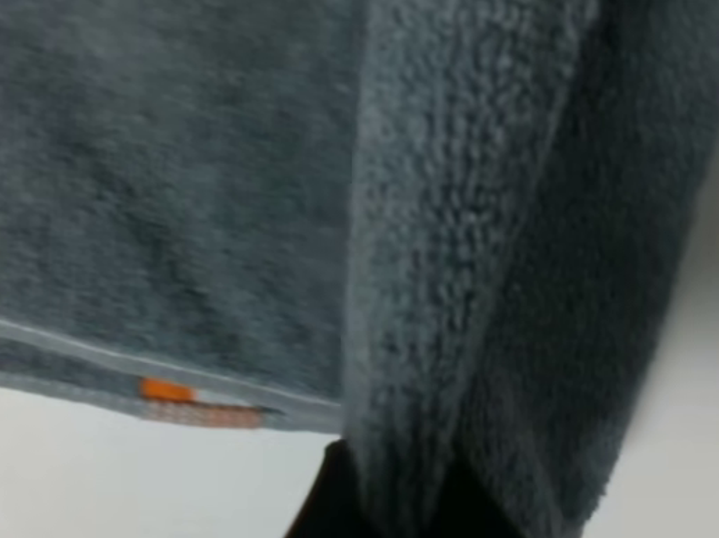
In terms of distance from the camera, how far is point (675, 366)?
0.218 metres

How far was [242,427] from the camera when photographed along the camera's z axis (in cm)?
22.6

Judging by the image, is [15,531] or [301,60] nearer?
[301,60]

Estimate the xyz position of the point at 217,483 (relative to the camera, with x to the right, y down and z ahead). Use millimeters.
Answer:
(-39, 59, 233)

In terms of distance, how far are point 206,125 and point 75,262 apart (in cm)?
4.7

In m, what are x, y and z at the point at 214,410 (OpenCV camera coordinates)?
(-0.039, 0.038, 0.224)

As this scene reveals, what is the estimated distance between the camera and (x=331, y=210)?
205 millimetres

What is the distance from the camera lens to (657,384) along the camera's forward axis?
0.219 metres

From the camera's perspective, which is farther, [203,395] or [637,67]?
[203,395]

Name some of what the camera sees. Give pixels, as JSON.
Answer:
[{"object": "towel", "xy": [463, 239]}]

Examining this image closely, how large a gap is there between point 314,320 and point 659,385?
0.091 m

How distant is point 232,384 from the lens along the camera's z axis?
217 mm

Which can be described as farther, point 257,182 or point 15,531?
point 15,531

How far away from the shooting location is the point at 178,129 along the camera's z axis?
20.3 cm

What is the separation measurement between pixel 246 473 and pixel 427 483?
0.472ft

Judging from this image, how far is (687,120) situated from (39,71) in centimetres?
15.1

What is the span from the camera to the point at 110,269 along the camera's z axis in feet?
0.688

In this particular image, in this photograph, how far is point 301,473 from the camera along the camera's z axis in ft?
0.757
